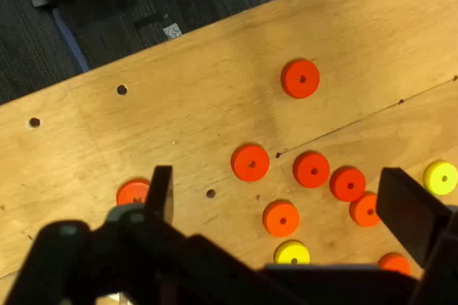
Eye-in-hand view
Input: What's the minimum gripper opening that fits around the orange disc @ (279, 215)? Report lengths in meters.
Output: 0.038m.
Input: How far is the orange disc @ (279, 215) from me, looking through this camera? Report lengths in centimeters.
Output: 38.6cm.
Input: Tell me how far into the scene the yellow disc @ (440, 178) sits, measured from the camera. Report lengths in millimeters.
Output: 418mm.
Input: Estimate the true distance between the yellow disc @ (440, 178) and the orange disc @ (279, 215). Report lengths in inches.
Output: 7.4in.
